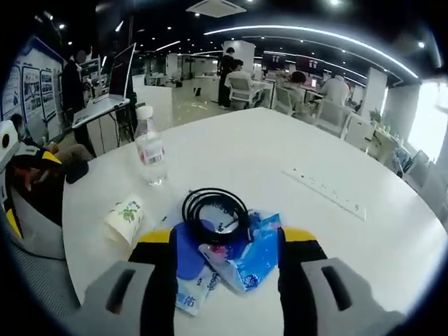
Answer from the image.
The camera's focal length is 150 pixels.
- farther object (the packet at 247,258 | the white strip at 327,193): The white strip
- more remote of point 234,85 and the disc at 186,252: Point 234,85
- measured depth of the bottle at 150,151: 266 mm
